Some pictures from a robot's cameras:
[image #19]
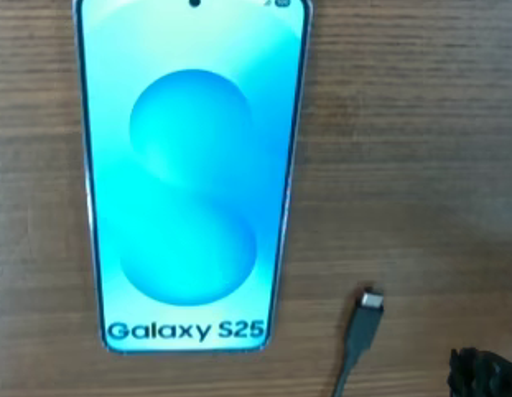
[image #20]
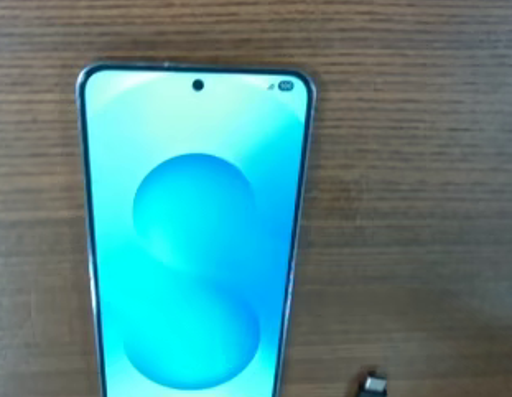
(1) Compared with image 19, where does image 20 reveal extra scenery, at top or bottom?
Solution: top
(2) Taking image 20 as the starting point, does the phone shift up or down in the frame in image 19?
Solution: up
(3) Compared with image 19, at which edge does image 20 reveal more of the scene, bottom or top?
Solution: top
